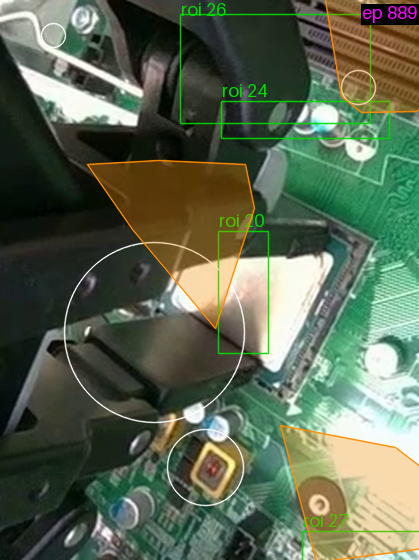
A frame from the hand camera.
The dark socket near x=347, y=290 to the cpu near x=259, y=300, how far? about 0.020 m
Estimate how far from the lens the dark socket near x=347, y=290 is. about 0.150 m
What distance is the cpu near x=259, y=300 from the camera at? about 0.154 m
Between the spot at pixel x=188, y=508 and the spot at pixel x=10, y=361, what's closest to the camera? the spot at pixel x=10, y=361
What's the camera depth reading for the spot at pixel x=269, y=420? about 0.162 m
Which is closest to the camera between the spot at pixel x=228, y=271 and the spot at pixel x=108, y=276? the spot at pixel x=108, y=276
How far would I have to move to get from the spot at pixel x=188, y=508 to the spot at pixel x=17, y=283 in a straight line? about 0.118 m
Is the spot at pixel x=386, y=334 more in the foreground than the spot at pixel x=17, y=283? no
